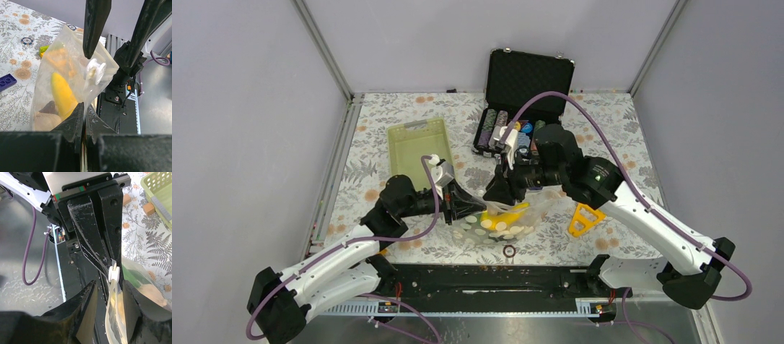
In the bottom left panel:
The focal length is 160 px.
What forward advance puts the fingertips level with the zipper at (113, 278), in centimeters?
2.4 centimeters
